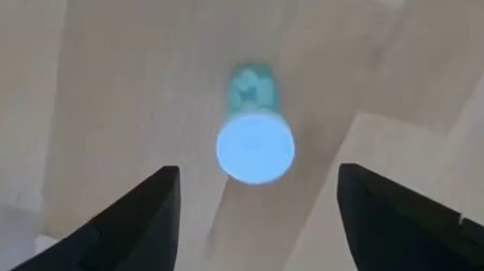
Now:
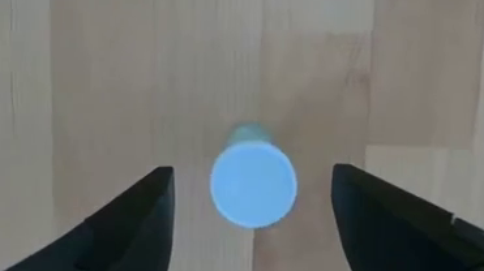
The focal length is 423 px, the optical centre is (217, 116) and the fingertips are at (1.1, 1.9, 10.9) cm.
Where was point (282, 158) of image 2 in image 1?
[285, 130]
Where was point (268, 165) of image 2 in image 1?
[272, 138]
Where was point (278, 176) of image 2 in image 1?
[279, 146]
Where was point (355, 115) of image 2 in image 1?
[359, 80]
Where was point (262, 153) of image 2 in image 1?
[268, 125]
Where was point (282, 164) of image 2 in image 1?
[284, 136]
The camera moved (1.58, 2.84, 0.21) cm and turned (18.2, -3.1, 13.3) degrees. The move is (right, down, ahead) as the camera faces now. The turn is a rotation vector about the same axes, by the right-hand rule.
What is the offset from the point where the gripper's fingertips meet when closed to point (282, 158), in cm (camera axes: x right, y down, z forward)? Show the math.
Same point in image 1: (285, 130)
Lens distortion: small
With the camera's turn undone = (285, 130) rotated by (-18.2, 3.1, -13.3) degrees = (331, 250)
Parallax in y = 250 - 158 = 92 px
Pixels from centre = 250 - 116 = 134 px
Depth = (focal length * move down - pixels from centre * move ahead) / parallax = (423 * 2.84 - 134 * 0.21) / 92 = (1201.32 - 28.14) / 92 = 1173.18 / 92 = 12.8 cm
Right of the camera = (x - centre x) * depth / focal length = (282 - 217) * 12.8 / 423 = 2.0 cm
Down from the camera = (y - centre y) * depth / focal length = (158 - 116) * 12.8 / 423 = 1.3 cm
From the fingertips = (right, down, depth) - fingertips = (2.0, 1.3, 12.8) - (1.1, 1.9, 10.9) = (0.9, -0.6, 1.9) cm
Between the fingers? no
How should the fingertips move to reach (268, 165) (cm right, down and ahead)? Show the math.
Same point in image 1: (272, 138)
Lens distortion: small
With the camera's turn undone = (272, 138) rotated by (-18.2, 3.1, -13.3) degrees = (320, 262)
Parallax in y = 262 - 165 = 97 px
Pixels from centre = 262 - 116 = 146 px
Depth = (focal length * move down - pixels from centre * move ahead) / parallax = (423 * 2.84 - 146 * 0.21) / 97 = (1201.32 - 30.66) / 97 = 1170.66 / 97 = 12.1 cm
Right of the camera = (x - centre x) * depth / focal length = (268 - 217) * 12.1 / 423 = 1.5 cm
Down from the camera = (y - centre y) * depth / focal length = (165 - 116) * 12.1 / 423 = 1.4 cm
From the fingertips = (right, down, depth) - fingertips = (1.5, 1.4, 12.1) - (1.1, 1.9, 10.9) = (0.4, -0.5, 1.2) cm
Between the fingers? maybe
